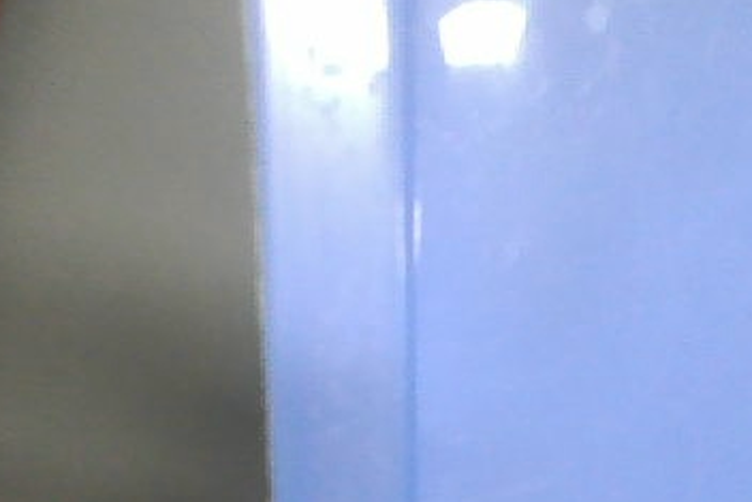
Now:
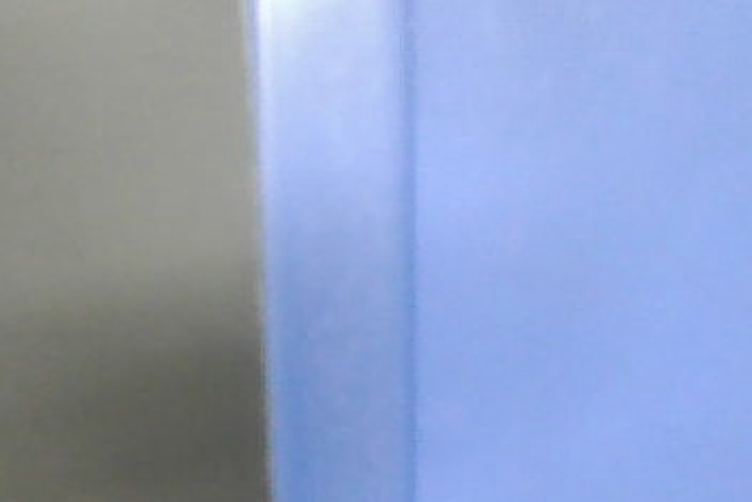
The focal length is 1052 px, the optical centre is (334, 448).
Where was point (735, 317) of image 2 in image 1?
[750, 331]
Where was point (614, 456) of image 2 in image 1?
[628, 470]
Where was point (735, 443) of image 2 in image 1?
[750, 457]
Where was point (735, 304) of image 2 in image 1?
[750, 319]
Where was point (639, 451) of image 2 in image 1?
[654, 466]
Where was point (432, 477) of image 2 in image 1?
[446, 491]
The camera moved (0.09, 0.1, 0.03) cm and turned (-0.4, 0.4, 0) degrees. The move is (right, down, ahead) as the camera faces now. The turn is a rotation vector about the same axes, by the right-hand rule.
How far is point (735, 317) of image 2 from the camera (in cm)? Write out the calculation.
Match in image 1: (750, 331)
Lens distortion: small
Without the rotation = (750, 331) rotated by (0.4, -0.4, 0) degrees = (742, 324)
Shift in x = 742 - 735 = 7 px, too small to triangulate
Depth by eye ≈ 14.4 cm
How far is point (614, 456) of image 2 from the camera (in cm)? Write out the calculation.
Match in image 1: (628, 470)
Lens distortion: small
Without the rotation = (628, 470) rotated by (0.4, -0.4, 0) degrees = (620, 463)
Shift in y = 463 - 456 = 7 px, too small to triangulate
Depth by eye ≈ 14.7 cm
